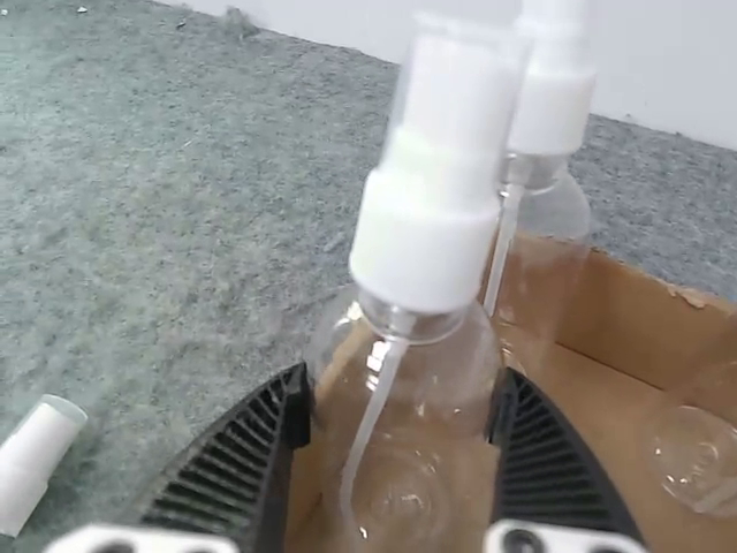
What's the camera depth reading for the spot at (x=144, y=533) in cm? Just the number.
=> 7.2
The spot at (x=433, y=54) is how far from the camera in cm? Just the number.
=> 8.1
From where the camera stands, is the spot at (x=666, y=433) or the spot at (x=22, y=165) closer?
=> spot at (x=666, y=433)
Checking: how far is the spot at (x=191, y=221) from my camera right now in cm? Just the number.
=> 30.6
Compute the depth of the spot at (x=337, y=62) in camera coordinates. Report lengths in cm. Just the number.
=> 44.2
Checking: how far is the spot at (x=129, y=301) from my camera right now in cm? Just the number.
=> 26.4
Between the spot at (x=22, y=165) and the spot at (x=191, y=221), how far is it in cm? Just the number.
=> 13.1
